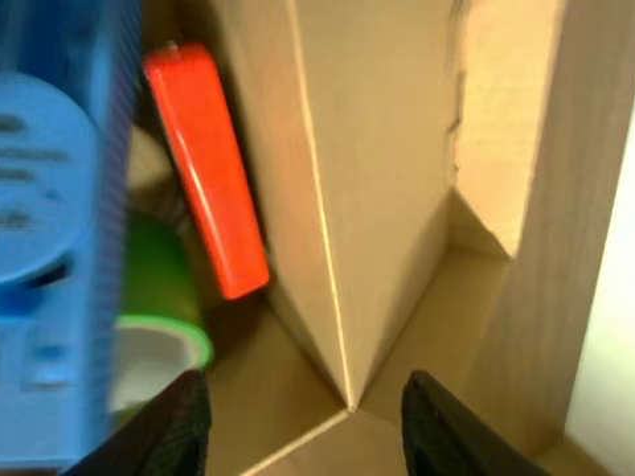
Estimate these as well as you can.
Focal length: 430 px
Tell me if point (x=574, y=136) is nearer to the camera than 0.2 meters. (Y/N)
N
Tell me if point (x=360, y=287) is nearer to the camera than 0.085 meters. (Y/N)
N
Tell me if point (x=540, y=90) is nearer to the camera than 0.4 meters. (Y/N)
Y
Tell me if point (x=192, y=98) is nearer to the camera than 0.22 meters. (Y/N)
Y
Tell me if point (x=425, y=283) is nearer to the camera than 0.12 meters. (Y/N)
N
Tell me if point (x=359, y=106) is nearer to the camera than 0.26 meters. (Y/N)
Y
